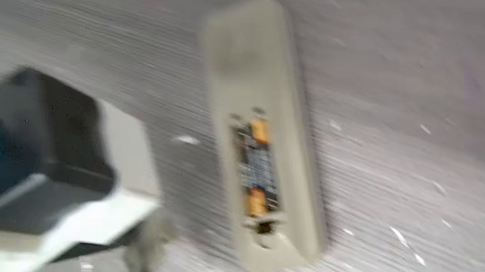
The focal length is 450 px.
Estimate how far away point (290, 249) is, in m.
0.222
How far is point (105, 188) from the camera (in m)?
0.117
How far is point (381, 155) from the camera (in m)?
0.222
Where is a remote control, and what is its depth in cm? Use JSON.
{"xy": [263, 69], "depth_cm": 22.7}
